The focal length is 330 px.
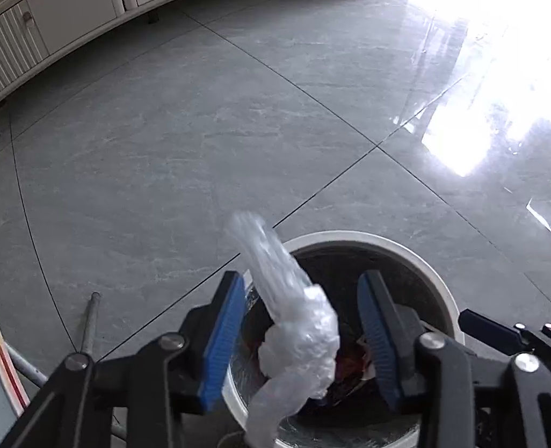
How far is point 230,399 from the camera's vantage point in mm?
274

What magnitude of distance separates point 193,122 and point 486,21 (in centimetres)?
145.4

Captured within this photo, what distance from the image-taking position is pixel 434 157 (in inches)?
28.82

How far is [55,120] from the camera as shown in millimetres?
833

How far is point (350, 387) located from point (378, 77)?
0.831m

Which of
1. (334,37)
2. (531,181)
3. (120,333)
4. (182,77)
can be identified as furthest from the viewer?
(334,37)

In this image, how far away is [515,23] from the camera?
45.58 inches

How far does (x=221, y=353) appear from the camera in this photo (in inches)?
3.65

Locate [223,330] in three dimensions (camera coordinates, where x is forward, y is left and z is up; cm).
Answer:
(9.7, 1.6, -3.3)

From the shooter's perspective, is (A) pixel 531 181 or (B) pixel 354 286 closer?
(B) pixel 354 286

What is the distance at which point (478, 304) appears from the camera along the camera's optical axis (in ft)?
1.841

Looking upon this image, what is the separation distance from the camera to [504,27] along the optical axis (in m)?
1.110

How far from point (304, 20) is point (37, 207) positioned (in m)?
1.061

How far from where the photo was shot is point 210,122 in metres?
0.790

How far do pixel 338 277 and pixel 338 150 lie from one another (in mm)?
419

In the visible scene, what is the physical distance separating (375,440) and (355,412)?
12.0 cm

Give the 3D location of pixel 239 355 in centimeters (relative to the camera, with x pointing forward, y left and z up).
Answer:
(33.5, 4.0, -14.1)

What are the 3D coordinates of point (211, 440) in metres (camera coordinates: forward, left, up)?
(0.465, 0.114, -0.369)

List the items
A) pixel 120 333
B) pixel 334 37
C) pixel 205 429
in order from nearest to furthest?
pixel 205 429
pixel 120 333
pixel 334 37

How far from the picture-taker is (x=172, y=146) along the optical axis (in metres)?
0.757

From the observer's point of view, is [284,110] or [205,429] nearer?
[205,429]

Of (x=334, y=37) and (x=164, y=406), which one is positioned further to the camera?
(x=334, y=37)

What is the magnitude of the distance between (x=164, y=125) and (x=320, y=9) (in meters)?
0.783
